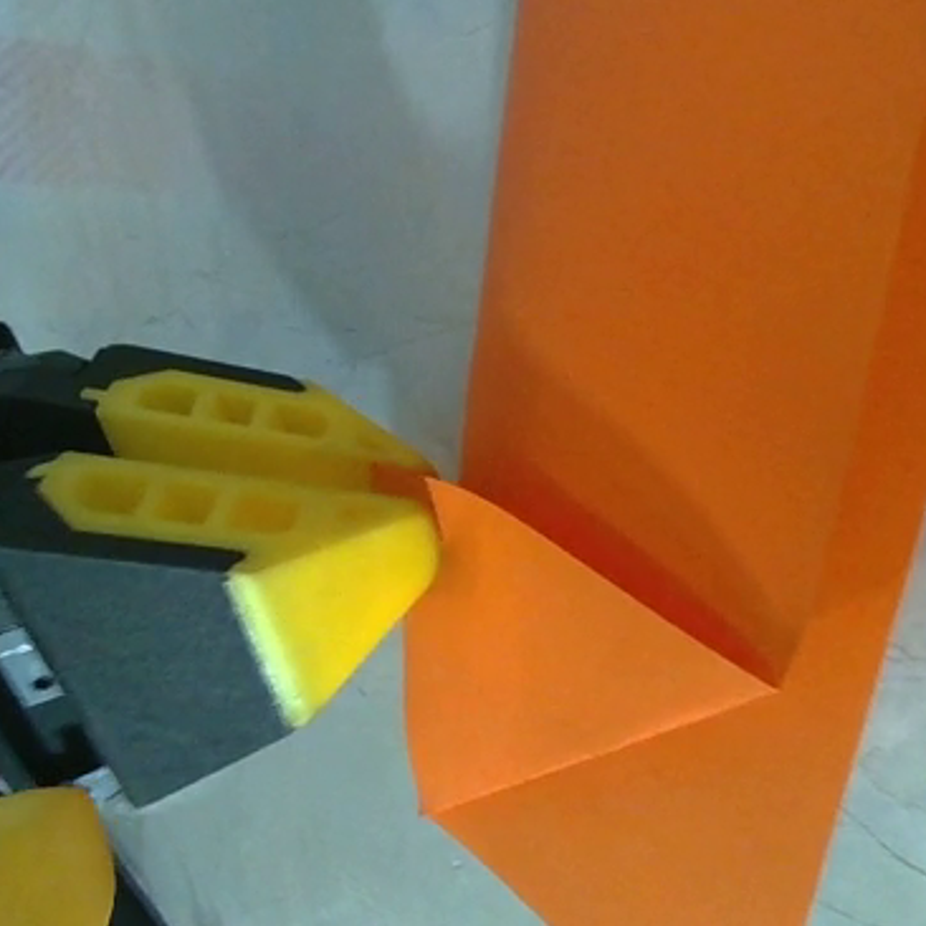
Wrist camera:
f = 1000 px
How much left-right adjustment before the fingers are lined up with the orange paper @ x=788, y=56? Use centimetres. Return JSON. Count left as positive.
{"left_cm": -2.4}

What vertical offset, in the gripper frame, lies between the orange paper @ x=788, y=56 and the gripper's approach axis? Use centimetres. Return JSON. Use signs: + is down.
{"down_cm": -6.3}

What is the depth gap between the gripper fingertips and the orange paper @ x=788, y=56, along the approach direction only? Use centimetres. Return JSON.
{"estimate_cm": 7.0}

